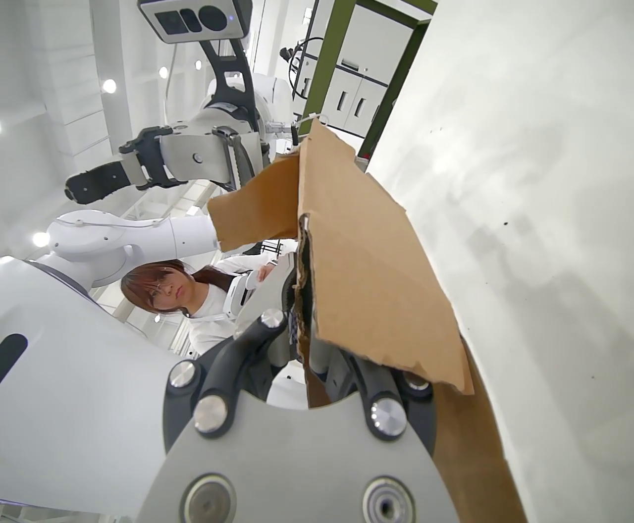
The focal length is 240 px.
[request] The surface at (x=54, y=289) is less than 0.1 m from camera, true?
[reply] No
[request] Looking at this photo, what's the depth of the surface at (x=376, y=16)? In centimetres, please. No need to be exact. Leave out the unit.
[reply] 78
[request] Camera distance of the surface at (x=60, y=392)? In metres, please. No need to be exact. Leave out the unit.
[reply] 0.24
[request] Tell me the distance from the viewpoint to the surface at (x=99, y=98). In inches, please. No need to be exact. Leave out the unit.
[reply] 142
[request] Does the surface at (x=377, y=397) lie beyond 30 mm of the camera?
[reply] Yes
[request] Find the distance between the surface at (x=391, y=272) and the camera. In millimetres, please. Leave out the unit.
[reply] 90
